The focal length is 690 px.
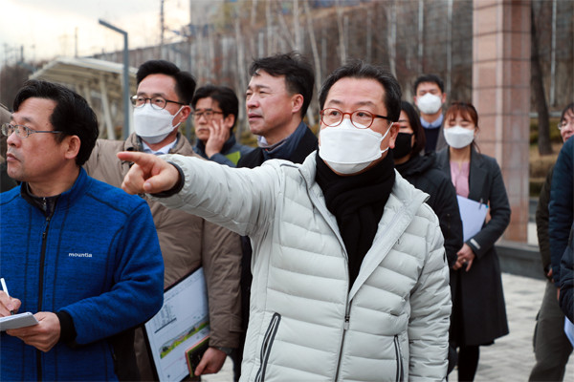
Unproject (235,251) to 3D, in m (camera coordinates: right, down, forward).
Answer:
(-0.27, 0.32, 3.59)

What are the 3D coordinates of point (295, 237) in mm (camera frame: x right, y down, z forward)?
(28, 158, 2352)

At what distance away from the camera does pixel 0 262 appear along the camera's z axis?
2613 mm

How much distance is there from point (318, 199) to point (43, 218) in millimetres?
1057

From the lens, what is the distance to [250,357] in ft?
7.74

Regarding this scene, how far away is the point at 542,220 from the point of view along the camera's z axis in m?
4.85

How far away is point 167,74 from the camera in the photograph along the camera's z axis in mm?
3951

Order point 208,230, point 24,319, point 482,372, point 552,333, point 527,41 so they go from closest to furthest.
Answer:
1. point 24,319
2. point 208,230
3. point 552,333
4. point 482,372
5. point 527,41

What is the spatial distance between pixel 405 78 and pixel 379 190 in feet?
88.9

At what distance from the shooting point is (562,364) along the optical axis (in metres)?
4.48

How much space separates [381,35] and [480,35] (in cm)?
2036

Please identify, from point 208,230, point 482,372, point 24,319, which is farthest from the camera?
point 482,372

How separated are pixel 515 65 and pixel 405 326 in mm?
9640

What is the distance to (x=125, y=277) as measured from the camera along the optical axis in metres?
2.68

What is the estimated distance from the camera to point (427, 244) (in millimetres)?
2520

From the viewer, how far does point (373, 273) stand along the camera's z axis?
7.80 feet

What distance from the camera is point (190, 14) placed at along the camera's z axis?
6172 centimetres

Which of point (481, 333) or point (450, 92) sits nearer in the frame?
point (481, 333)

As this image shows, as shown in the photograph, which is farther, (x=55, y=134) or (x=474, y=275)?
(x=474, y=275)

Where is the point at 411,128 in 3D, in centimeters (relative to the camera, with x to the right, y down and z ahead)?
(78, -39, 434)

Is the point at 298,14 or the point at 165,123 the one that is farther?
the point at 298,14

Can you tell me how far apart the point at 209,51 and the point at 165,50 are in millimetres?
4398

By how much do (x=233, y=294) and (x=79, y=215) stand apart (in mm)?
1107
